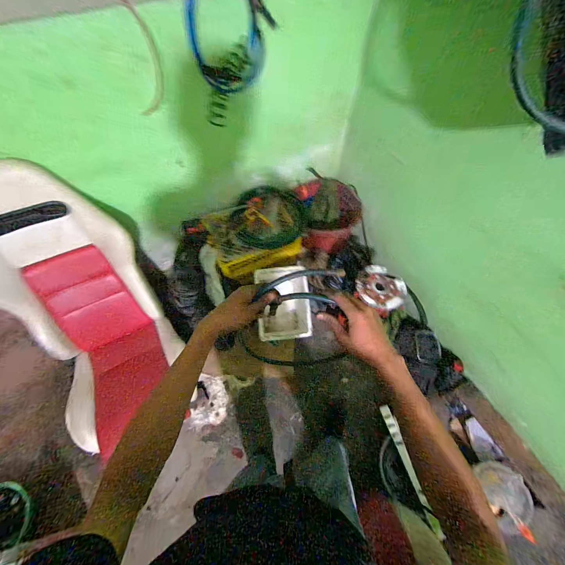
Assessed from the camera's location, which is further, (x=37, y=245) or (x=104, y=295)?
(x=104, y=295)

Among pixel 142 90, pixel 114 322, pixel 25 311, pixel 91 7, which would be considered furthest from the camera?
pixel 114 322

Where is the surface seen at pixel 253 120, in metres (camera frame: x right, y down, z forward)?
(-0.134, -0.745, 1.222)

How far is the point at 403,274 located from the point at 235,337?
3.307 feet

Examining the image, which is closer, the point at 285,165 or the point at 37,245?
the point at 37,245

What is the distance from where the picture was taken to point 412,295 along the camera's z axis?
1.41m

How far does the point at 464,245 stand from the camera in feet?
3.81

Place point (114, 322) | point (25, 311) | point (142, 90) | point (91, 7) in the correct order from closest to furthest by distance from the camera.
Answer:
point (91, 7) < point (142, 90) < point (25, 311) < point (114, 322)

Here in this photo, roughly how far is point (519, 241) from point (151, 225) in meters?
1.51

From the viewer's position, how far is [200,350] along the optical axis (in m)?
1.35

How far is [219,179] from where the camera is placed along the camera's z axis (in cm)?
130.6

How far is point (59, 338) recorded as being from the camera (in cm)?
115.7

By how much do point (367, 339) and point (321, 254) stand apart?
1064 millimetres

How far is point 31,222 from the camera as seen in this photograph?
0.93 metres

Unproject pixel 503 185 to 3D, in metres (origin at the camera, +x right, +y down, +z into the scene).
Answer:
(0.803, -0.352, 0.966)

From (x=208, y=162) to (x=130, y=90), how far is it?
0.38m

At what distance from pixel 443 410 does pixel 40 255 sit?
6.158 ft

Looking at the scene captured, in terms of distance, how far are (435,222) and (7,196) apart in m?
1.71

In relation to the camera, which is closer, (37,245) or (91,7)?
(91,7)

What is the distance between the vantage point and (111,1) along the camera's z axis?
2.313 feet

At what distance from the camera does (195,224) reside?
1257 millimetres

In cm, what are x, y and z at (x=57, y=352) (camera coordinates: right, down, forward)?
(-95.2, 29.6, 112.0)

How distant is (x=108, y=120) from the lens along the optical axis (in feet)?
3.19
